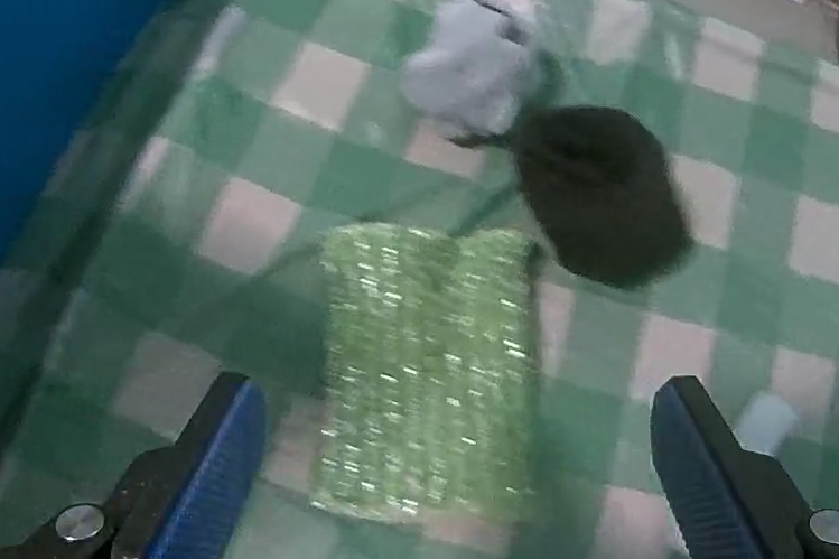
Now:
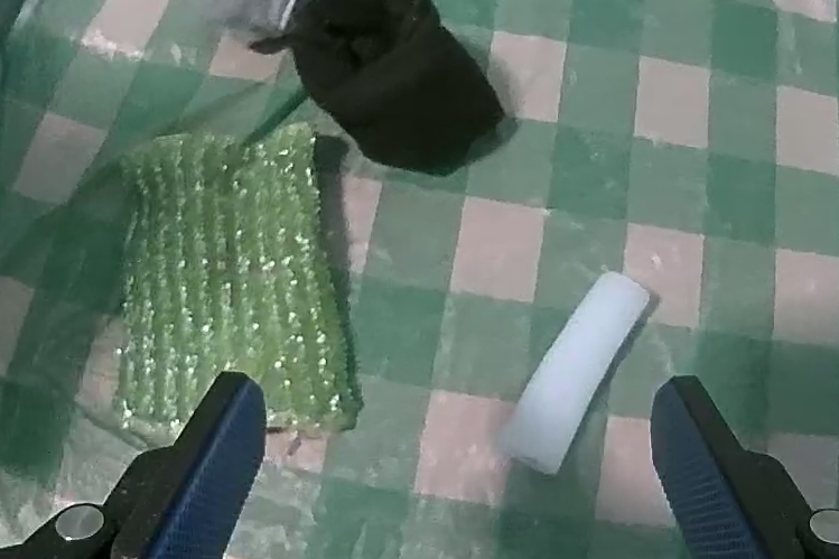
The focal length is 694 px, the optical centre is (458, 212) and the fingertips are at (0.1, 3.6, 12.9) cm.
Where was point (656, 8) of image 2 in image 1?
[816, 150]
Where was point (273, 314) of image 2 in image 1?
[478, 411]
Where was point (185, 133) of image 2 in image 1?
[390, 223]
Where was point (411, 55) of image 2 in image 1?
[642, 188]
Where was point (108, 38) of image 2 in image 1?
[299, 105]
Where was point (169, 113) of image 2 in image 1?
[370, 197]
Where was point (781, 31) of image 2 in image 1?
out of view
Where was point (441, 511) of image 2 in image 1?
out of view
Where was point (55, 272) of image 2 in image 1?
[243, 345]
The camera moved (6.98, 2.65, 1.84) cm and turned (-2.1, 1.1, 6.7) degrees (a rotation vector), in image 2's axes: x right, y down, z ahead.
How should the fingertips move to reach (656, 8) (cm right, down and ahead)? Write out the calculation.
Match in image 1: (816, 150)
Lens distortion: too large to triangulate
Estimated depth: about 26.5 cm
Right of the camera: about 8.1 cm
Down from the camera: about -8.3 cm
Offset = (right, down, depth) - fingertips = (8.1, -8.3, 26.5) - (0.1, 3.6, 12.9) = (8.0, -11.9, 13.6) cm
If I closed now, would that point be between the fingertips? no
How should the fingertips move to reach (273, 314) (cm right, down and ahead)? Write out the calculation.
Match in image 1: (478, 411)
Lens distortion: small
Without the rotation = (478, 411) rotated by (2.1, -1.1, -6.7) degrees = (486, 381)
Disparity in x = 486 - 273 = 213 px
Pixels from centre = 486 - 458 = 28 px
Depth = (focal length * move right - pixels from centre * move ahead) / disparity = (694 * 6.98 - 28 * 1.84) / 213 = (4844.12 - 51.52) / 213 = 4792.6 / 213 = 22.5 cm
Right of the camera: about -6.2 cm
Down from the camera: about 3.4 cm
Offset = (right, down, depth) - fingertips = (-6.2, 3.4, 22.5) - (0.1, 3.6, 12.9) = (-6.3, -0.2, 9.6) cm
If I closed now, would that point be between the fingertips? no
